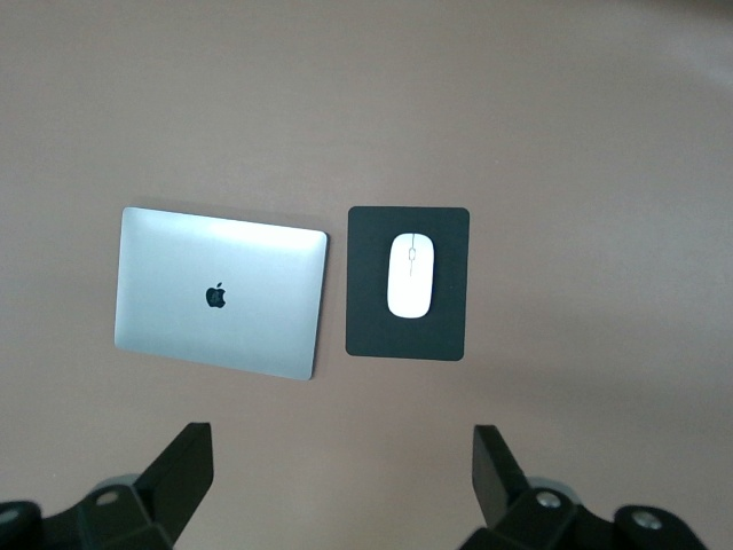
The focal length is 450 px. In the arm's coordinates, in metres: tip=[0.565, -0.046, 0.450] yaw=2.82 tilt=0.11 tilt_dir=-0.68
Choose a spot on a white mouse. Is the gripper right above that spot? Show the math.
White mouse: pixel (410, 254)
Spot straight below the gripper: (397, 309)
Error right in the image ≈ 0.018 m
Error up in the image ≈ 0.073 m
Image right, in the arm's axes = (cos(yaw), sin(yaw)) = (cos(2.82), sin(2.82)) = (-0.949, 0.316)
Image up, in the arm's axes = (-sin(yaw), cos(yaw)) = (-0.316, -0.949)
Move = error right × image right + error up × image up = 0.018 × (-0.949, 0.316) + 0.073 × (-0.316, -0.949) = (-0.040, -0.064) m
Target = tip + move = (0.565, -0.046) + (-0.040, -0.064) = (0.525, -0.110) m
Distance to move = √((-0.040)² + (-0.064)²) = 0.075 m
Lined up (within 0.02 m)? 0.075 ≥ 0.02, so no
